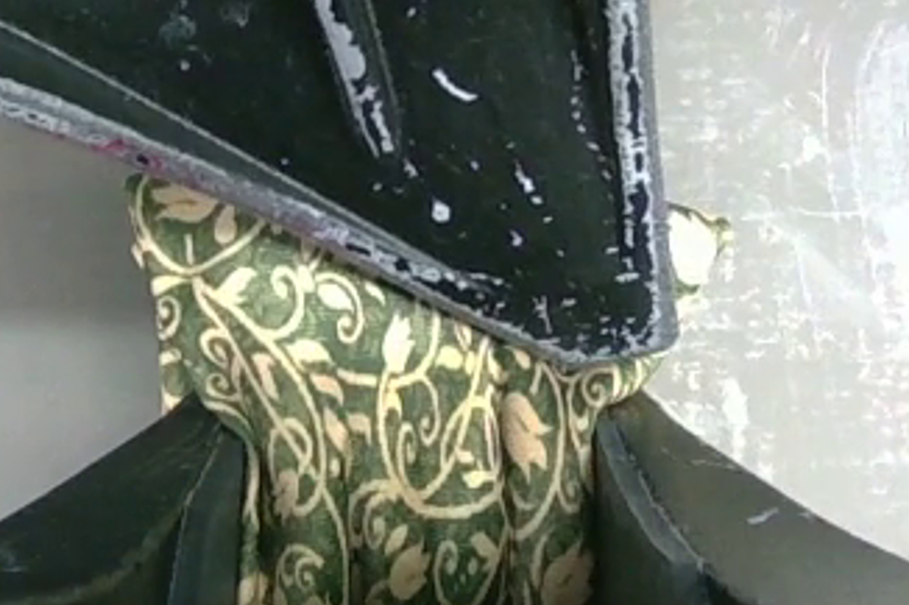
Find the left/right offset of the fabric @ (414,578) relative to the tips of the gripper. (Unit: centimeters)
Left 0.1 centimetres.
